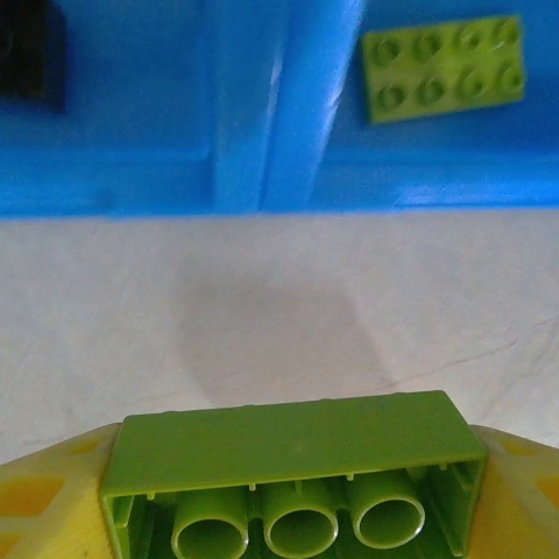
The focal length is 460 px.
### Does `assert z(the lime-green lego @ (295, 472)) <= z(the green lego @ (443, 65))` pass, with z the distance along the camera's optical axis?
Yes

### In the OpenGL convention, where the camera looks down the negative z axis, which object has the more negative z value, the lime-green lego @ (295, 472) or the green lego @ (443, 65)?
The green lego

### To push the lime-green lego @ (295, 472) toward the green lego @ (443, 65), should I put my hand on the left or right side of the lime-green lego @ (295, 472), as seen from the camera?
Left

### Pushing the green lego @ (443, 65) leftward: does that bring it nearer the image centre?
Yes

